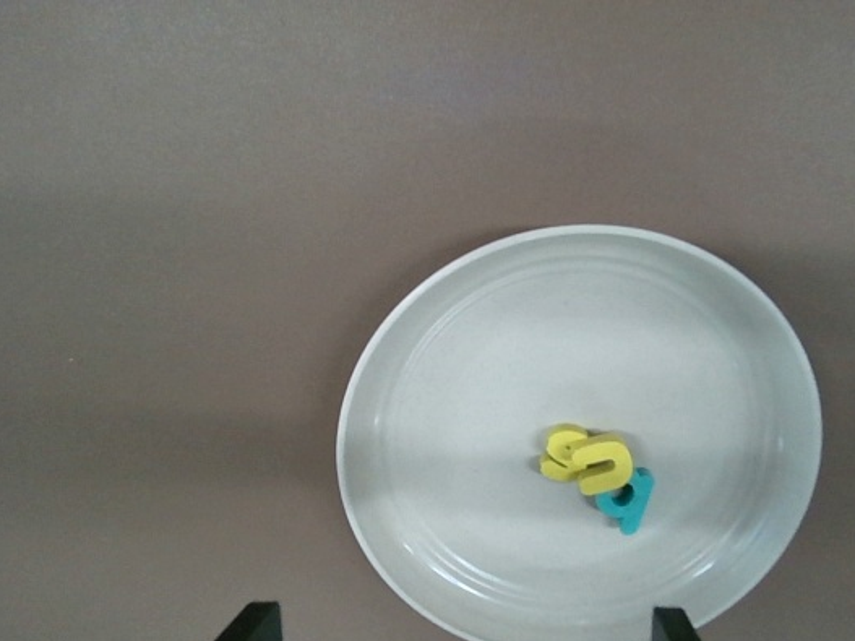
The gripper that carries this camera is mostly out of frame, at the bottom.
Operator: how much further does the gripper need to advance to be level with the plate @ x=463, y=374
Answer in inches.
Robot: 4.4 in forward.
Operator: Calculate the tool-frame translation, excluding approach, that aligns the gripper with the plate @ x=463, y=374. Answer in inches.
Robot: 0.4 in left, 2.2 in up.
